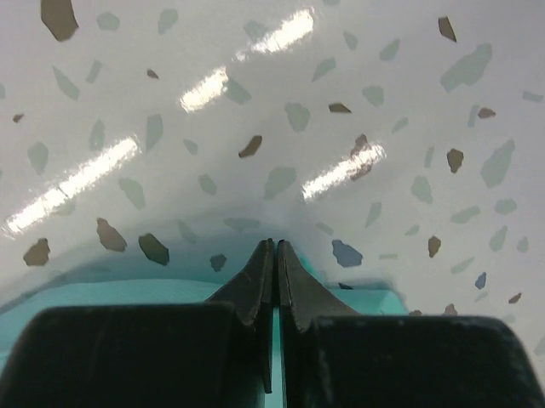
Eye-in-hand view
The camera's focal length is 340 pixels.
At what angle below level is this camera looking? Roughly 70 deg.
